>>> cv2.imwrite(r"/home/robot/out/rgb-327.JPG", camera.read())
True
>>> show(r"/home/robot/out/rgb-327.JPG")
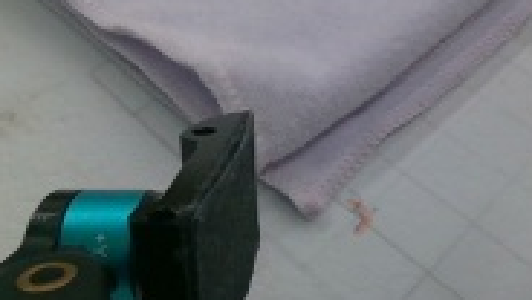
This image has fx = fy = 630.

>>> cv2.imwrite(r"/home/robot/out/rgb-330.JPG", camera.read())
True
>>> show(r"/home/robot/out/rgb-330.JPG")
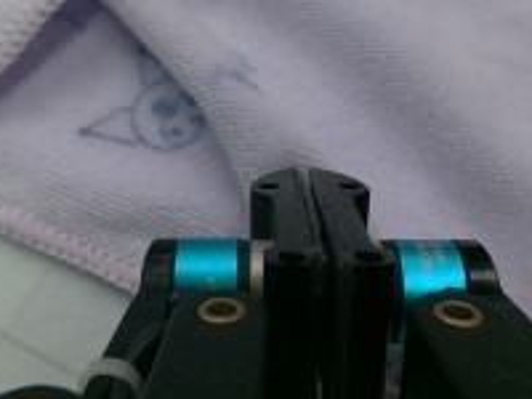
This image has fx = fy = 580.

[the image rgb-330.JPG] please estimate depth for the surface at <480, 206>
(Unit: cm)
10.2
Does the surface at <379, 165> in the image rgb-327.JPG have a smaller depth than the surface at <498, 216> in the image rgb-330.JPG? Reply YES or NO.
NO.
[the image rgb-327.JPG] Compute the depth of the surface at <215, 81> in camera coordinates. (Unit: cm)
16.7
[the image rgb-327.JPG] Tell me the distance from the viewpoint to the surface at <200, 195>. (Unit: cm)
7.7
